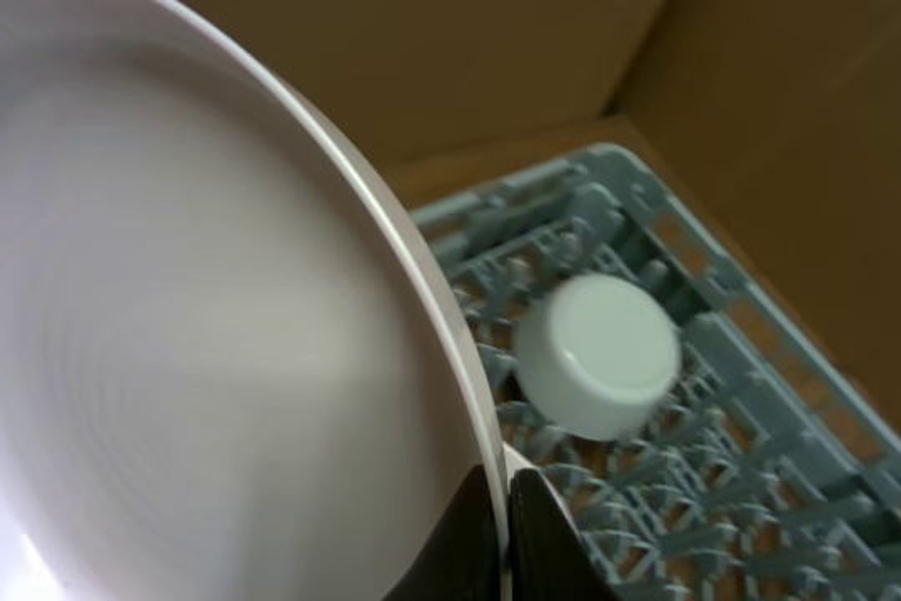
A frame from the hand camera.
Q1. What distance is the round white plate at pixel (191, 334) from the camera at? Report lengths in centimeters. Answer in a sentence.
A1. The distance between the lens and the round white plate at pixel (191, 334) is 12.2 centimeters.

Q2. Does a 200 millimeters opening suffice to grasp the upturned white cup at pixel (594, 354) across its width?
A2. Yes.

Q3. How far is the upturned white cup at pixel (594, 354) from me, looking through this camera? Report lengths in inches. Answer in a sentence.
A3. The upturned white cup at pixel (594, 354) appears at a camera distance of 13.6 inches.

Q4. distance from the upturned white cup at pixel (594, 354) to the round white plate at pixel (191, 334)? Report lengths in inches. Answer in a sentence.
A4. From the upturned white cup at pixel (594, 354) to the round white plate at pixel (191, 334) it is 10.2 inches.

